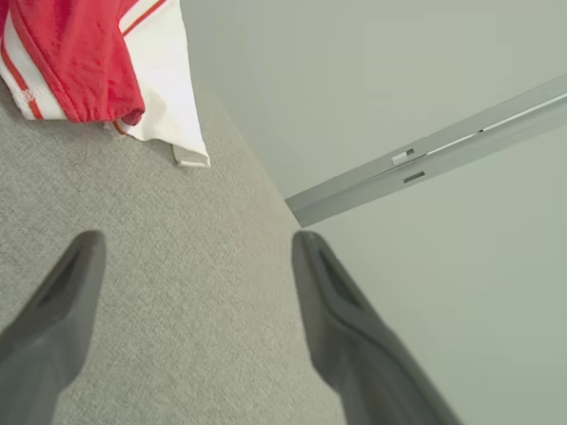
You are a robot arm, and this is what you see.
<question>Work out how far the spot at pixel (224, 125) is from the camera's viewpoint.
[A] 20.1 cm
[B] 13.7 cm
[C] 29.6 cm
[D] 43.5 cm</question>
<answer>[D]</answer>
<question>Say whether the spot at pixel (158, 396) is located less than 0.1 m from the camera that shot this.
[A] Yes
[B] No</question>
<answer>[B]</answer>
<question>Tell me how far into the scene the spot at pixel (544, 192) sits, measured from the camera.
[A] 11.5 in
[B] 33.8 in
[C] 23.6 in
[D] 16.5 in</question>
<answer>[B]</answer>
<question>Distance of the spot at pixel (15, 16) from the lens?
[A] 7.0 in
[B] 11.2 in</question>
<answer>[A]</answer>
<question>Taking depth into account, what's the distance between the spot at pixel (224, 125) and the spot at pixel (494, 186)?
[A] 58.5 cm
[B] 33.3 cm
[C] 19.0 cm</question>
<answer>[A]</answer>
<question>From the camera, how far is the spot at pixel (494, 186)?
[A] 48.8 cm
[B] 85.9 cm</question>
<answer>[B]</answer>
